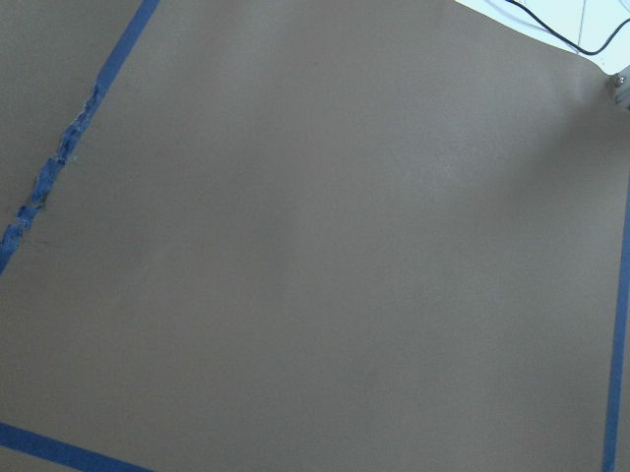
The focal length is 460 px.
Where along the depth axis is point (558, 321), counting from the camera? Report lengths in millimeters. Just the number.
323
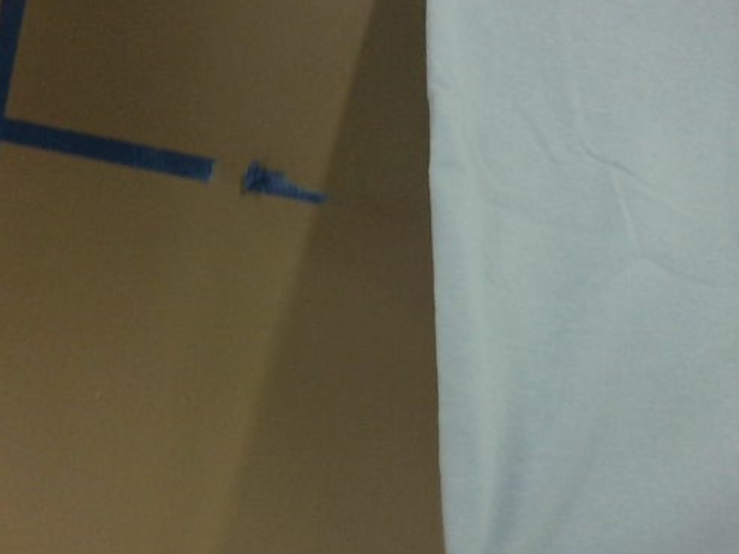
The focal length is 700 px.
Where along the depth axis is point (669, 14), counting from the camera? Report lengths in millimeters. Just the number.
273
